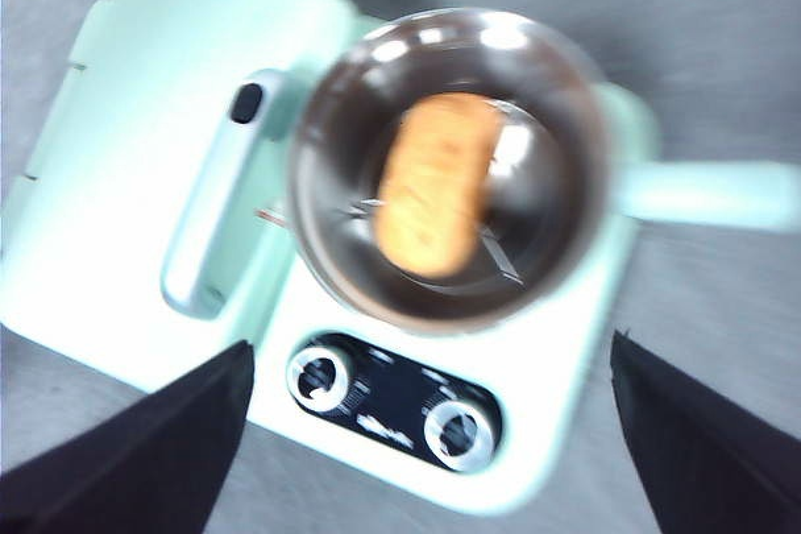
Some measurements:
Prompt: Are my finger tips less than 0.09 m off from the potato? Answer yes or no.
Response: No.

